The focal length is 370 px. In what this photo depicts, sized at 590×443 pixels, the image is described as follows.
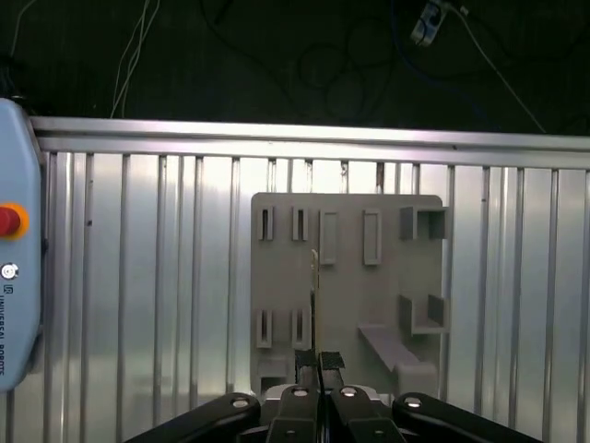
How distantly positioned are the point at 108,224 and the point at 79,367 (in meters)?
0.16

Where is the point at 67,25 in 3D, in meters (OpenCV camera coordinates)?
(-0.767, -0.685, 1.228)

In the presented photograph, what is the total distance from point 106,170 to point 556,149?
501 mm

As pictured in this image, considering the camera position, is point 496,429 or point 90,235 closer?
point 496,429

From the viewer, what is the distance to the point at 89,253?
0.40 metres

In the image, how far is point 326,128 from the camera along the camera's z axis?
40.1 centimetres

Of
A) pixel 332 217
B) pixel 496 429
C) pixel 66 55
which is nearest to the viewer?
pixel 496 429

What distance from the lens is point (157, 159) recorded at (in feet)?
1.30

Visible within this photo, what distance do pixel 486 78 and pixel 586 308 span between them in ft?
3.56

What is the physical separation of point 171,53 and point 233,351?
114.6 cm

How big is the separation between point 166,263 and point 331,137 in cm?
22.7

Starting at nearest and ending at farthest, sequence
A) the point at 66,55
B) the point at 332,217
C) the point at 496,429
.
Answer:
the point at 496,429 → the point at 332,217 → the point at 66,55

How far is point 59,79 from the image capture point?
122.2 centimetres

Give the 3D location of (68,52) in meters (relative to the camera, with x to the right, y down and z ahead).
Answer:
(-0.763, -0.593, 1.225)

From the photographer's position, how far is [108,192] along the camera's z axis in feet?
1.30

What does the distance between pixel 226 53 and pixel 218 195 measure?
3.283ft

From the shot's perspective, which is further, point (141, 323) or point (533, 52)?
point (533, 52)

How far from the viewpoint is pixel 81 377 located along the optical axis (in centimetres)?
39.5

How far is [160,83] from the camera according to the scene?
1221mm

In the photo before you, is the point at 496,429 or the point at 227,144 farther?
the point at 227,144

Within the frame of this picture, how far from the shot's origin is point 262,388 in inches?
14.46

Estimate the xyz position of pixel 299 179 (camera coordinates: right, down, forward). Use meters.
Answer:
(0.006, -0.052, 0.402)

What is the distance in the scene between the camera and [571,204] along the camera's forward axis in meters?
0.41
